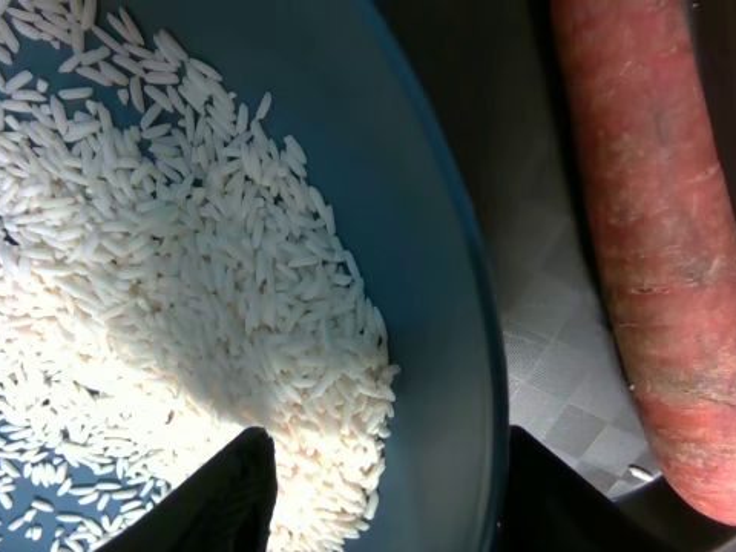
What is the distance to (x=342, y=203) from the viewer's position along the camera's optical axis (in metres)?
0.093

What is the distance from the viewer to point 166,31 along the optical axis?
0.299ft

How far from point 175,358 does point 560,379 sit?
8.7 centimetres

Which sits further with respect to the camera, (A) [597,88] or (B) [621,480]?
(B) [621,480]

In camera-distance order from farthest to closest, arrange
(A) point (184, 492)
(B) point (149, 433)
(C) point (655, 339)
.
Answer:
1. (B) point (149, 433)
2. (C) point (655, 339)
3. (A) point (184, 492)

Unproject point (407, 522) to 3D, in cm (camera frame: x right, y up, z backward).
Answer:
(0.8, -5.0, -10.0)

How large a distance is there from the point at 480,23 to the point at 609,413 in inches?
3.65

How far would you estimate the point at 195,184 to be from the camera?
0.099m

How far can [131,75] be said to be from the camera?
0.095 m

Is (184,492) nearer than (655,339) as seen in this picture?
Yes

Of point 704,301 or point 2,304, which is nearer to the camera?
point 704,301

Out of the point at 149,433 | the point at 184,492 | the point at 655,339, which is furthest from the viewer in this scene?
the point at 149,433

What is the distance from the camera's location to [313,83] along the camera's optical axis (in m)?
0.083

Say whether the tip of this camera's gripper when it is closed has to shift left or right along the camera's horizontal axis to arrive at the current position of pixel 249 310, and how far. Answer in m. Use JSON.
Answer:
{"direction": "left", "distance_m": 0.025}

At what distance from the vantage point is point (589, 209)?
0.093m

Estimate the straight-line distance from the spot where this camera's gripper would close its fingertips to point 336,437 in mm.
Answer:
12

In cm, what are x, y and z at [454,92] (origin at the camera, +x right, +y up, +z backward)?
(1.7, 3.6, -9.7)

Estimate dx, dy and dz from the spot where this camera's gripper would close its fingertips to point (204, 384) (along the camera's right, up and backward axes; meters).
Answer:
(-0.036, 0.011, -0.012)

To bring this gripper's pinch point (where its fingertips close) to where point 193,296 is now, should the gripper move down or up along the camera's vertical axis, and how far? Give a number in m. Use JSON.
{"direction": "up", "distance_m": 0.030}

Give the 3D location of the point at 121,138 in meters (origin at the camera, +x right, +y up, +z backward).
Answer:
(-0.048, 0.027, -0.098)

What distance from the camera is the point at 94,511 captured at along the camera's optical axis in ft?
0.432

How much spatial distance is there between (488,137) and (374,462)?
0.235 ft

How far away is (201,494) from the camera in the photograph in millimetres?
67

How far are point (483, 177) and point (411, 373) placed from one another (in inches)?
1.67

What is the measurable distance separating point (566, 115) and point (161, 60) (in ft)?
0.255

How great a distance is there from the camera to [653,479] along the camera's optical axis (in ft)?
0.409

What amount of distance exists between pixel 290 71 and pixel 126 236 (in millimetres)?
48
